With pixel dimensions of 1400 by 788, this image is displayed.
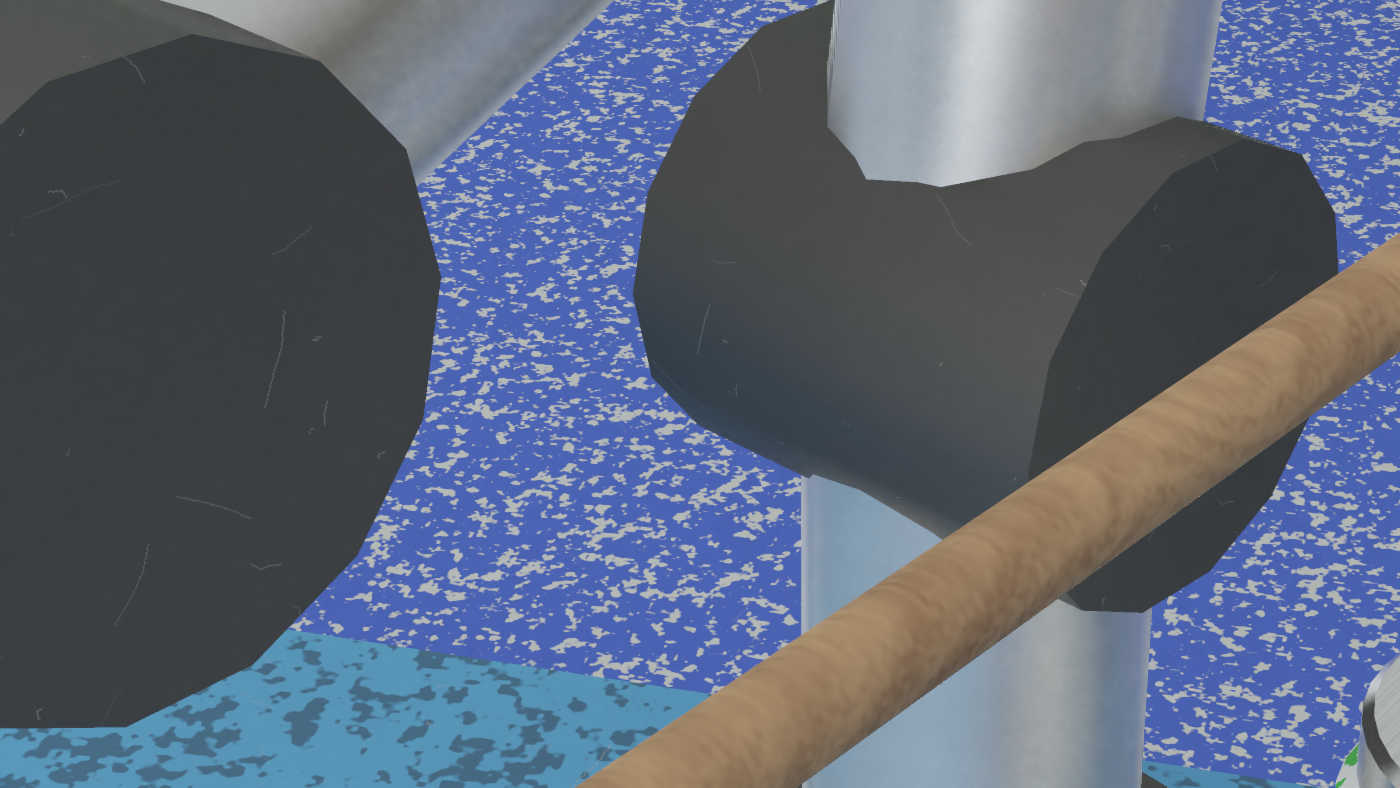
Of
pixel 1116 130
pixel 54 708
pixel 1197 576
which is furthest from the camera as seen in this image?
pixel 1197 576

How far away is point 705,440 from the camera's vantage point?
2.37 m

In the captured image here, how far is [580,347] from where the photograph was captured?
2.51 meters

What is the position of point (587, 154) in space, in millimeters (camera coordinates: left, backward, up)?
(104, -2845, 222)

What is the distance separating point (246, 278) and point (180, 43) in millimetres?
35

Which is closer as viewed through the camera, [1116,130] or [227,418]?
[227,418]

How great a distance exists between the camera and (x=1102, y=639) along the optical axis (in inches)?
24.08

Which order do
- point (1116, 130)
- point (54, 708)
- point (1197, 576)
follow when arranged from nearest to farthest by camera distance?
point (54, 708), point (1116, 130), point (1197, 576)

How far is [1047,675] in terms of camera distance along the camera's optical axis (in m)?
0.61

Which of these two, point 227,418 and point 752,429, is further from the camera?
point 752,429

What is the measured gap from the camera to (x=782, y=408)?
1.942ft

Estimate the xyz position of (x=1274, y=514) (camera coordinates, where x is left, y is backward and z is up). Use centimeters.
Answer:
(-42.3, -225.9, -8.9)

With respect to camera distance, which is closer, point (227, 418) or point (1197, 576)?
point (227, 418)

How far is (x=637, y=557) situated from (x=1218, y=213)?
1676mm

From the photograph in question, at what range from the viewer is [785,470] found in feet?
7.64

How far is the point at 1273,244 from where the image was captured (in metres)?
0.58

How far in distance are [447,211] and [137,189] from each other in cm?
237.3

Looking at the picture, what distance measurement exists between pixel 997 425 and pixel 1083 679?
8.6 cm

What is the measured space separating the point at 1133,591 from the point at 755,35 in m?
0.13

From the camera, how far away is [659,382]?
62.1cm

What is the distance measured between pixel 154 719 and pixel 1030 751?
0.900ft

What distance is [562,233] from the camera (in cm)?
269.8

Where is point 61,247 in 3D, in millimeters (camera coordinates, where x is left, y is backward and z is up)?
(78, -373, 18)
